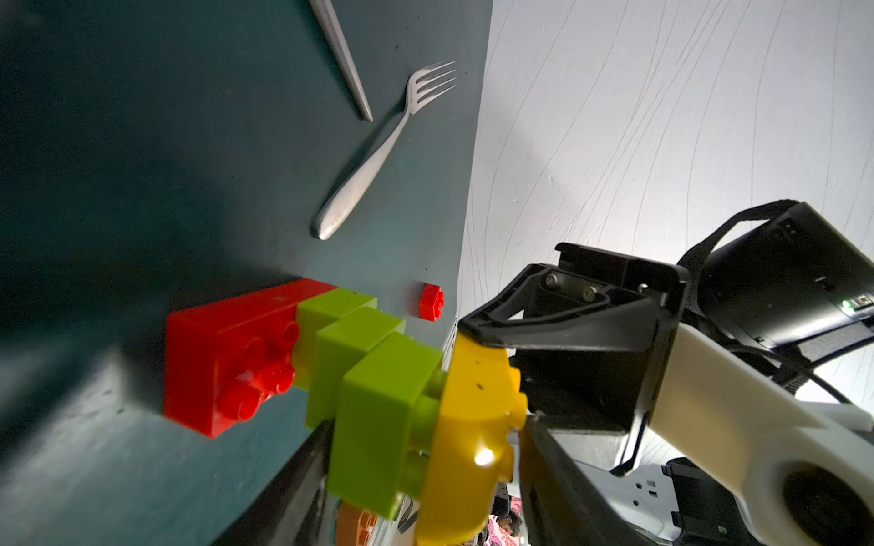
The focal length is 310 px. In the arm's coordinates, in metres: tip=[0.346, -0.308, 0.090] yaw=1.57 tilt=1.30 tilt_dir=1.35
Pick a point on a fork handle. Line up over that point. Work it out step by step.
Fork handle: at (344, 199)
Spot straight below the gripper: (283, 391)
Offset right in the picture ≈ 0.088 m
Offset up in the picture ≈ 0.022 m
Picture right, in the arm's axes = (cos(yaw), sin(yaw)) = (cos(1.57), sin(1.57)) = (0.001, 1.000)
Picture up, in the arm's axes = (-sin(yaw), cos(yaw)) = (-1.000, 0.001)
Move = offset right × picture right + offset up × picture up = 0.088 × (0.001, 1.000) + 0.022 × (-1.000, 0.001) = (-0.022, 0.088) m
Target = tip + move = (0.346, -0.308) + (-0.022, 0.088) = (0.324, -0.220) m
Length of the move = √((-0.022)² + 0.088²) = 0.091 m
Lined up before moving (within 0.02 m)? 0.091 ≥ 0.02, so no
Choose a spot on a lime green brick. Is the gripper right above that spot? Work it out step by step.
Lime green brick: at (387, 408)
Spot straight below the gripper: (283, 391)
Offset right in the picture ≈ -0.008 m (measured in the arm's xy plane; from this camera angle, the point appears right of the landing spot)
Offset up in the picture ≈ 0.027 m (measured in the arm's xy plane; from this camera angle, the point appears below the landing spot)
Picture right, in the arm's axes = (cos(yaw), sin(yaw)) = (cos(1.57), sin(1.57)) = (0.001, 1.000)
Picture up, in the arm's axes = (-sin(yaw), cos(yaw)) = (-1.000, 0.001)
Move = offset right × picture right + offset up × picture up = -0.008 × (0.001, 1.000) + 0.027 × (-1.000, 0.001) = (-0.027, -0.008) m
Target = tip + move = (0.346, -0.308) + (-0.027, -0.008) = (0.319, -0.316) m
Length of the move = √((-0.027)² + (-0.008)²) = 0.028 m
Lined up (within 0.02 m)? 0.028 ≥ 0.02, so no
